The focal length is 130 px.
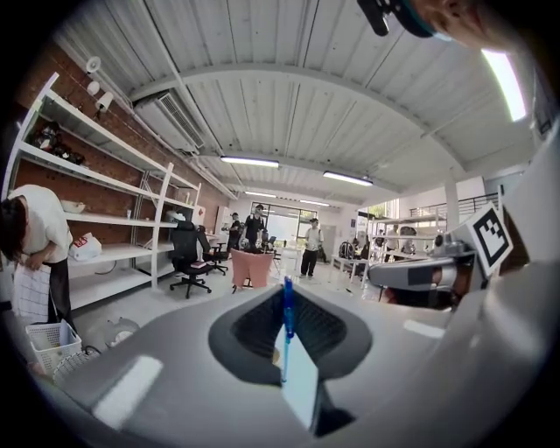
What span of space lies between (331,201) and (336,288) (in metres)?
3.036

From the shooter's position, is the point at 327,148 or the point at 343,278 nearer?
the point at 327,148

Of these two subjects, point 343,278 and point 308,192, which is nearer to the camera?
point 343,278

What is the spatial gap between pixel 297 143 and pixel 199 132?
1.954 m

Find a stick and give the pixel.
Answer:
[287,306]

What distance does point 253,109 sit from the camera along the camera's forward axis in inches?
61.11

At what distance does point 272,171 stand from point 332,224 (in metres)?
3.082

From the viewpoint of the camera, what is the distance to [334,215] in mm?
5052

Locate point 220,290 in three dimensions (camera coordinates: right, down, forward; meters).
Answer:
(-1.078, 1.174, 2.042)

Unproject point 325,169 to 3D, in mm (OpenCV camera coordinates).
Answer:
(972, -1211, 2777)

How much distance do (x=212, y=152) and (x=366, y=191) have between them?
14.720ft

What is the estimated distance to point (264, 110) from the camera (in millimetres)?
1561

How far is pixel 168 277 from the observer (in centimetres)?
189.2

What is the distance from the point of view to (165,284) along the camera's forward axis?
1.648 meters

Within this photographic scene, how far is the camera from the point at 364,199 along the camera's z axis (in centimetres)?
442.0

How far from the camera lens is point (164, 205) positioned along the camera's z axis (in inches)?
83.91

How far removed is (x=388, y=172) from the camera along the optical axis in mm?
2434
